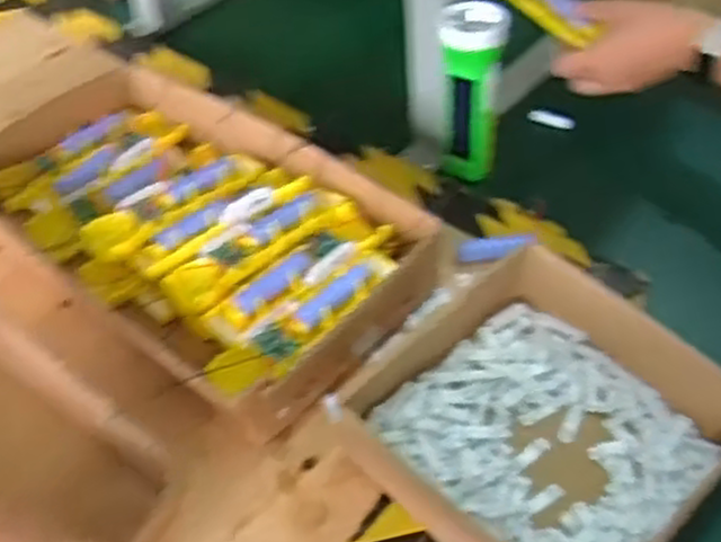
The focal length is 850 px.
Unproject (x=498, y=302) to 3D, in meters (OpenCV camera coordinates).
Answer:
(0.106, 0.024, 0.661)

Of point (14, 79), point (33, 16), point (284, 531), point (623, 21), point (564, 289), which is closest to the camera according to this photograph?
point (284, 531)

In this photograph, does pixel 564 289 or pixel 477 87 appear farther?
pixel 477 87

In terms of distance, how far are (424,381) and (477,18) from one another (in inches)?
12.15

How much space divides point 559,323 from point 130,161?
1.409 ft

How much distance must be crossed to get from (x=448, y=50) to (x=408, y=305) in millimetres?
221

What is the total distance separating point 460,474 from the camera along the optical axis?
22.71 inches

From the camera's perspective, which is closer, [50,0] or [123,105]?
[123,105]

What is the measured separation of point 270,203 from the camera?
71.8cm

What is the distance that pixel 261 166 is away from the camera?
0.767 meters

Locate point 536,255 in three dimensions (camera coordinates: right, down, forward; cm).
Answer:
(13.5, -1.2, 65.7)

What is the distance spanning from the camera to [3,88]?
963mm

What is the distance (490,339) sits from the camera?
65.4cm

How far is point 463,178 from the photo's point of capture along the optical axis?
83.4 centimetres

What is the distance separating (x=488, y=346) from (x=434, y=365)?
0.045 metres

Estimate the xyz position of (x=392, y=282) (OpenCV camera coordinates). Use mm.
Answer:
(24, 9, 646)

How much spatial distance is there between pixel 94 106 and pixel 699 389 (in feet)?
2.037

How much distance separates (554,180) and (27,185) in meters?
0.517

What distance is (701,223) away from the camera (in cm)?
85.6

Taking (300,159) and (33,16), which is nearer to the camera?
(300,159)

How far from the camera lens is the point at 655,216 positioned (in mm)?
800

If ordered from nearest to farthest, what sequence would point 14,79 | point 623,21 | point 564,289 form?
point 564,289, point 623,21, point 14,79

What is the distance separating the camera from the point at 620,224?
0.820m
